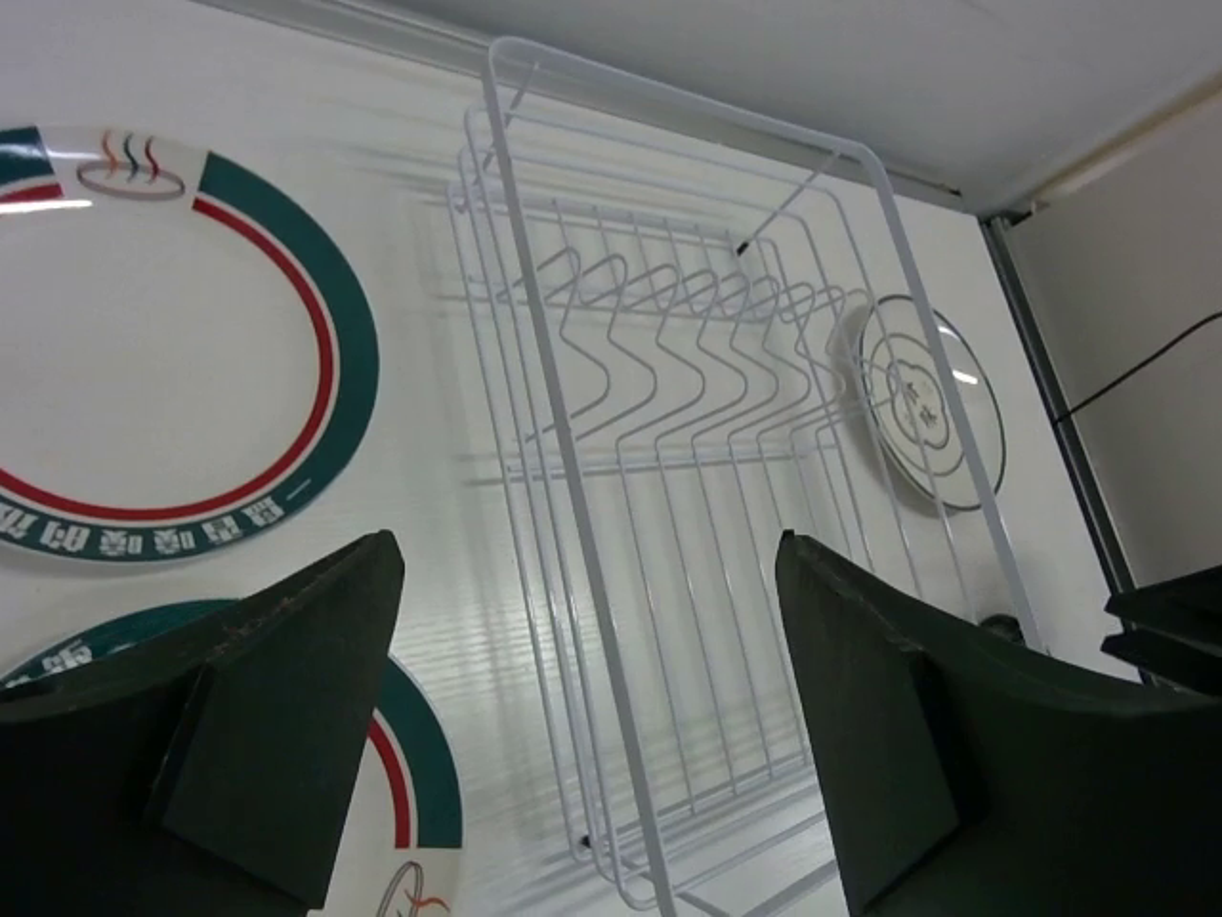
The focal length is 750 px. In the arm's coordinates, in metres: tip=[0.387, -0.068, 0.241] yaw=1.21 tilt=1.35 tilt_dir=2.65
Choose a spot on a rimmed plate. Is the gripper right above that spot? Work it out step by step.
Rimmed plate: at (401, 849)
Spot straight below the gripper: (326, 695)
Gap right in the picture ≈ 0.040 m
Gap up in the picture ≈ -0.061 m
Picture right, in the arm's axes = (cos(yaw), sin(yaw)) = (cos(1.21), sin(1.21)) = (0.353, 0.936)
Picture up, in the arm's axes = (-sin(yaw), cos(yaw)) = (-0.936, 0.353)
Move = gap right × picture right + gap up × picture up = 0.040 × (0.353, 0.936) + (-0.061) × (-0.936, 0.353) = (0.071, 0.016) m
Goal = tip + move = (0.387, -0.068) + (0.071, 0.016) = (0.458, -0.052) m
Distance to move = √(0.071² + 0.016²) = 0.073 m
Lined up (within 0.02 m)? 0.073 ≥ 0.02, so no
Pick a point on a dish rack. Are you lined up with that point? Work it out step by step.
Dish rack: at (669, 287)
Spot straight below the gripper: (326, 695)
Gap right in the picture ≈ 0.180 m
Gap up in the picture ≈ 0.281 m
Picture right, in the arm's axes = (cos(yaw), sin(yaw)) = (cos(1.21), sin(1.21)) = (0.353, 0.936)
Picture up, in the arm's axes = (-sin(yaw), cos(yaw)) = (-0.936, 0.353)
Move = gap right × picture right + gap up × picture up = 0.180 × (0.353, 0.936) + 0.281 × (-0.936, 0.353) = (-0.199, 0.268) m
Goal = tip + move = (0.387, -0.068) + (-0.199, 0.268) = (0.188, 0.200) m
Distance to move = √((-0.199)² + 0.268²) = 0.334 m
Lined up (within 0.02 m)? 0.334 ≥ 0.02, so no
